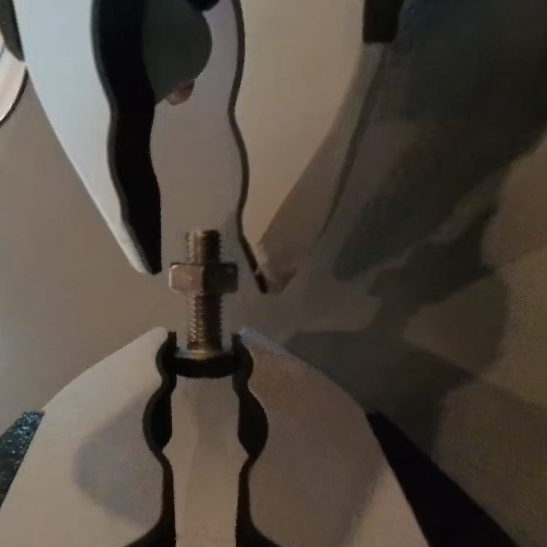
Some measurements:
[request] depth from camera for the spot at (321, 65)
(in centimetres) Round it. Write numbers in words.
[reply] nine centimetres
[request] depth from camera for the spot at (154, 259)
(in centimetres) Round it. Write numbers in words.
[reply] thirteen centimetres
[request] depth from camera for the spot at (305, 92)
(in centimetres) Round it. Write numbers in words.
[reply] nine centimetres
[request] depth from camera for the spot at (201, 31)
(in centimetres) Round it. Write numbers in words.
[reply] fourteen centimetres
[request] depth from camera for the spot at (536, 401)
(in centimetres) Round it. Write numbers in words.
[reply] eleven centimetres
